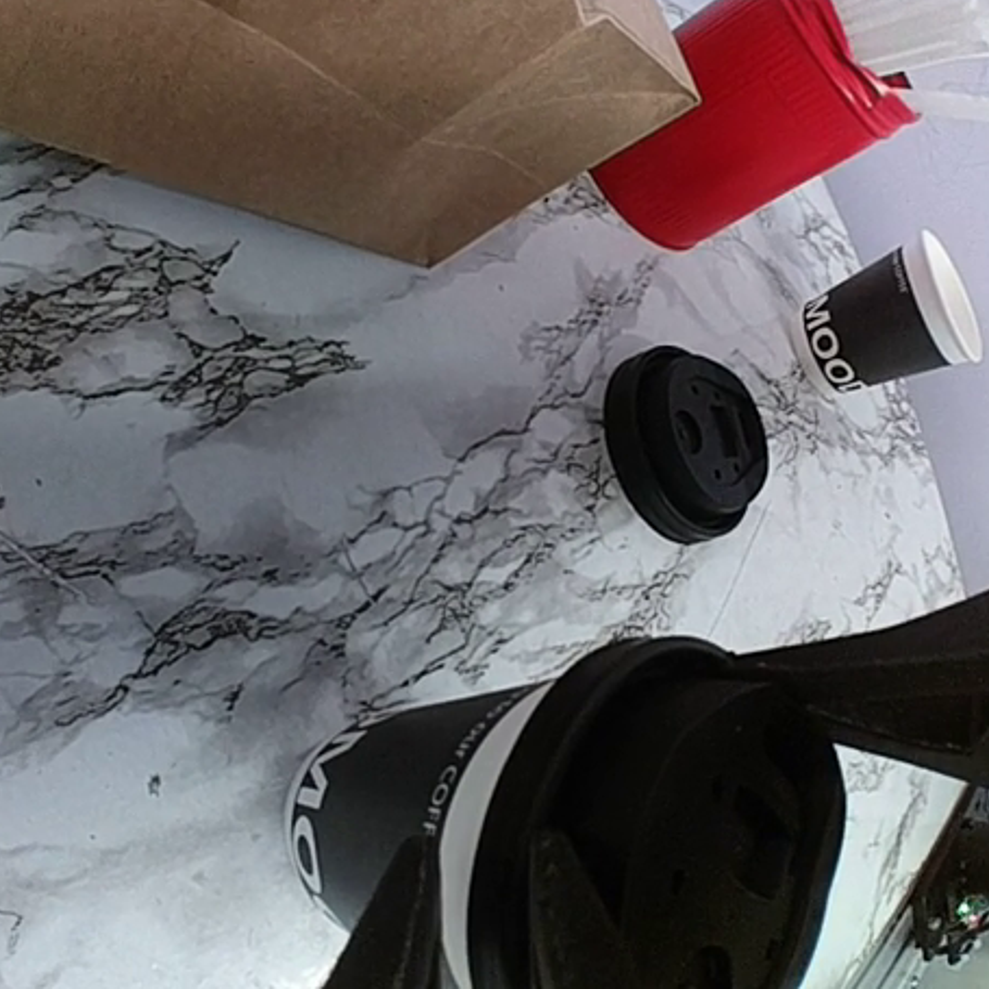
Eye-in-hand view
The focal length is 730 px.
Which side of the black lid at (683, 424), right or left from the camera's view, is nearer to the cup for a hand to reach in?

right

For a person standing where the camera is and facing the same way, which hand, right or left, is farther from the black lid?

left

